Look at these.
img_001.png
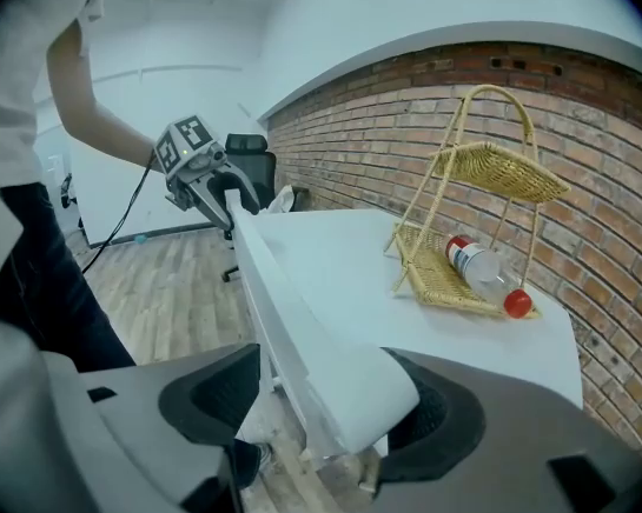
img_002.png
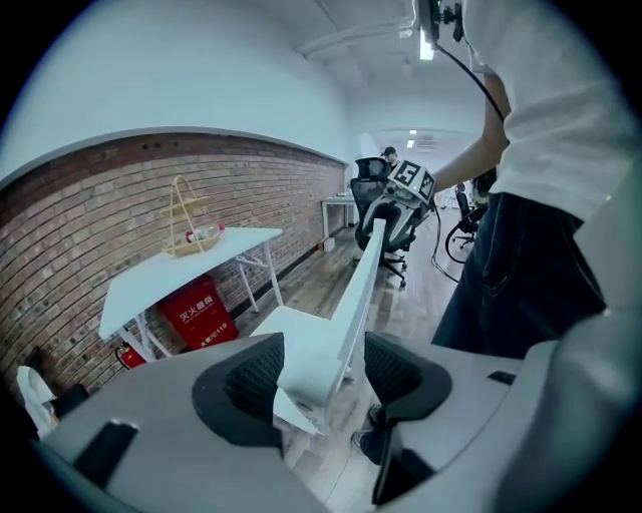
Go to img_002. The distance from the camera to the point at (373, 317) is 1.123 meters.
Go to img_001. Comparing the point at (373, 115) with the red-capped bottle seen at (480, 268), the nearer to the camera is the red-capped bottle seen at (480, 268).
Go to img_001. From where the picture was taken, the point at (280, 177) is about 1.811 meters away.
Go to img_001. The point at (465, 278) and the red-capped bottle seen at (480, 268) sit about 0.027 meters from each other.
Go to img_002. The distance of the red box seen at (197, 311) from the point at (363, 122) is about 3.783 meters.
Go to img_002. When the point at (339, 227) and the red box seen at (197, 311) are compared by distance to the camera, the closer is the red box seen at (197, 311).
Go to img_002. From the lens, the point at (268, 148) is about 1.204 meters away.
